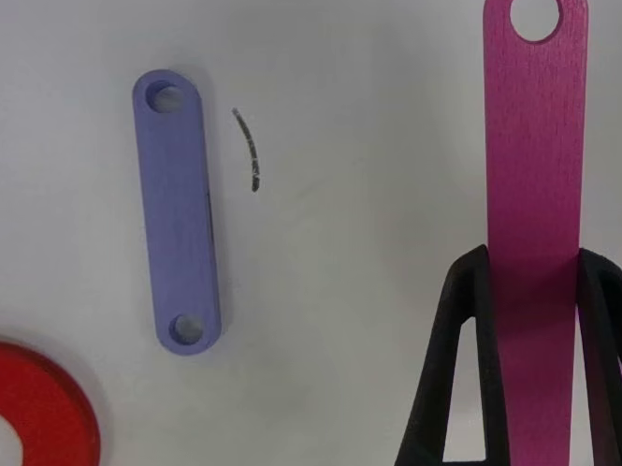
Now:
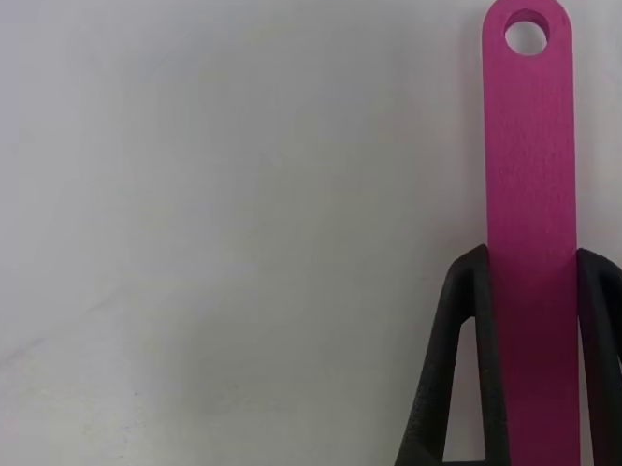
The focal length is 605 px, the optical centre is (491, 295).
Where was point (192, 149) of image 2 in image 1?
[401, 63]
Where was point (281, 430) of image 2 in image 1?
[459, 238]
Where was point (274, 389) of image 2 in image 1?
[455, 213]
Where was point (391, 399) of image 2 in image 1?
hidden
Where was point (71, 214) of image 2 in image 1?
[332, 104]
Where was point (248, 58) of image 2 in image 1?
[433, 5]
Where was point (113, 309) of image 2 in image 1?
[360, 162]
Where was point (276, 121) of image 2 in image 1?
[451, 46]
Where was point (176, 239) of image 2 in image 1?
[394, 120]
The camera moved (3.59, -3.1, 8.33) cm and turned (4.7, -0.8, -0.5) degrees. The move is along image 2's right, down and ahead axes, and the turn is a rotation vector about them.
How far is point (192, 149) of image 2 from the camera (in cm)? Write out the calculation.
Match in image 1: (401, 63)
Lens distortion: small
Corrected for the turn = (401, 63) rotated by (-4.7, 0.8, 0.5) degrees = (414, 118)
Shift in x = 414 - 192 = 222 px
Pixels from centre = 414 - 491 = -77 px
Depth = (focal length * move right - pixels from centre * move ahead) / shift = (605 * 3.59 - (-77) * 8.33) / 222 = (2171.95 - (-641.41)) / 222 = 2813.36 / 222 = 12.7 cm
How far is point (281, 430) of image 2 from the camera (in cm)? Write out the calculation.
Match in image 1: (459, 238)
Lens distortion: small
Corrected for the turn = (459, 238) rotated by (-4.7, 0.8, 0.5) degrees = (468, 288)
Shift in x = 468 - 281 = 187 px
Pixels from centre = 468 - 491 = -23 px
Depth = (focal length * move right - pixels from centre * move ahead) / shift = (605 * 3.59 - (-23) * 8.33) / 187 = (2171.95 - (-191.59)) / 187 = 2363.54 / 187 = 12.6 cm
